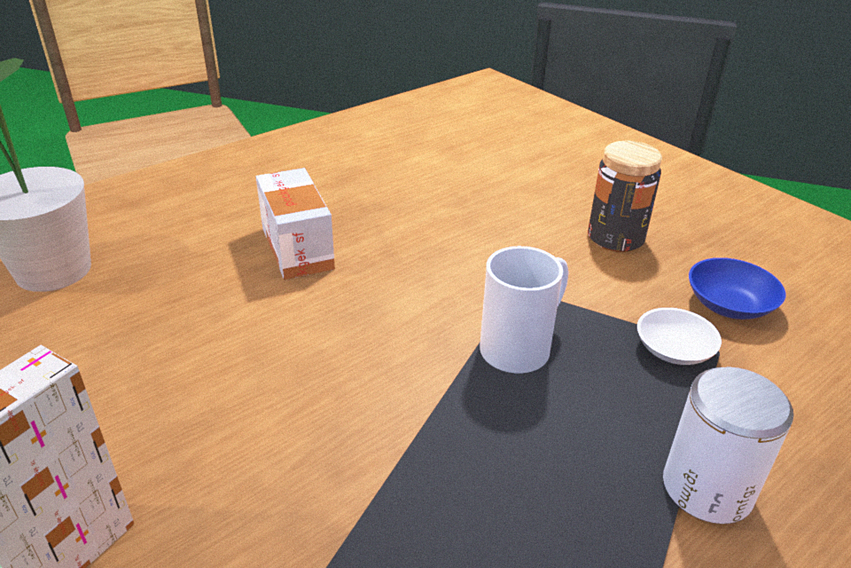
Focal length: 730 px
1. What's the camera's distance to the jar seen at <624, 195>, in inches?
about 33.7 in
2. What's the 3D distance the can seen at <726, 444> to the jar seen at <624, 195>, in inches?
about 15.4 in
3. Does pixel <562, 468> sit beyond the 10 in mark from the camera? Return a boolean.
true
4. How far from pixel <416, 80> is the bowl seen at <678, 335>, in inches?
about 94.7 in
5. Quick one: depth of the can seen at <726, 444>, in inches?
about 21.1 in
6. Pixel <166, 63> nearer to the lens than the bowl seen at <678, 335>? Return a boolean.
false
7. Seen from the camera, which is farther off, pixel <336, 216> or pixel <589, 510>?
pixel <336, 216>
